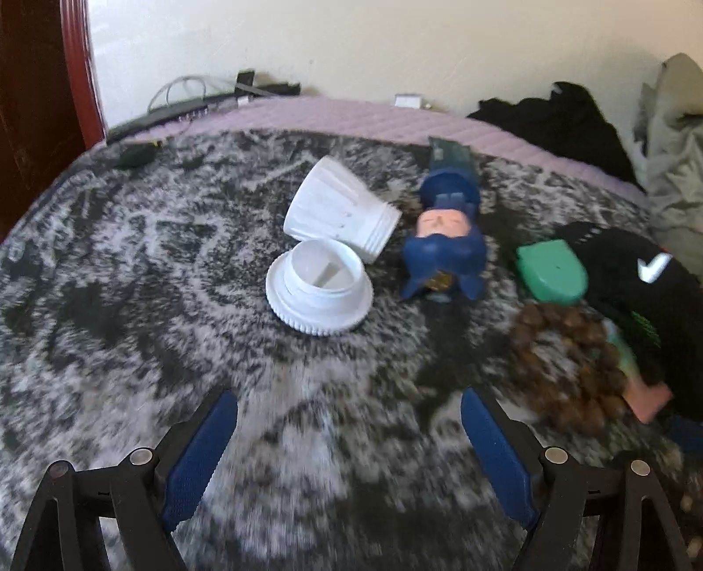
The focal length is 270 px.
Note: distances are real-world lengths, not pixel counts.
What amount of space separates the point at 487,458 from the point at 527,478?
0.03 m

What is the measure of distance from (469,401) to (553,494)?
0.05m

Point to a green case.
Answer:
(552, 270)

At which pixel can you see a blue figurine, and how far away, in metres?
(446, 246), 0.149 metres

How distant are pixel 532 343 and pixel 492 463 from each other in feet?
0.37

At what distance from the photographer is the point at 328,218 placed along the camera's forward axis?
153mm

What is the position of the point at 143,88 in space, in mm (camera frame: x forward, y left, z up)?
(410, 466, 472)

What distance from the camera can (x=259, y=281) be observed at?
0.17 m

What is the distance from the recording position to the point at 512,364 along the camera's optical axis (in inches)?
6.00

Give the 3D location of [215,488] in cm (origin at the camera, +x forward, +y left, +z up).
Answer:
(9.9, 5.9, -8.9)

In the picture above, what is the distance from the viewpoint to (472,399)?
0.10m

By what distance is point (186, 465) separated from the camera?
6.2 cm

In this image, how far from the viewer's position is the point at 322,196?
0.15 meters

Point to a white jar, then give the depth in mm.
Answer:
(341, 213), 152 mm

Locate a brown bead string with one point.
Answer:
[567, 351]

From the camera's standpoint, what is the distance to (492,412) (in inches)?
3.31

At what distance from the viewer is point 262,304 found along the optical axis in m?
0.16

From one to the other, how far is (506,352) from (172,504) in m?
0.18
